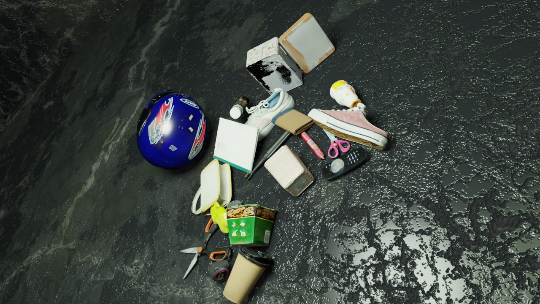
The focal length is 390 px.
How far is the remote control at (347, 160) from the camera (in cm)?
105.6
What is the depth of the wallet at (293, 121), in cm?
122.2
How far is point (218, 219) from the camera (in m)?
1.153
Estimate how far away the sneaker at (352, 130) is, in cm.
106.3
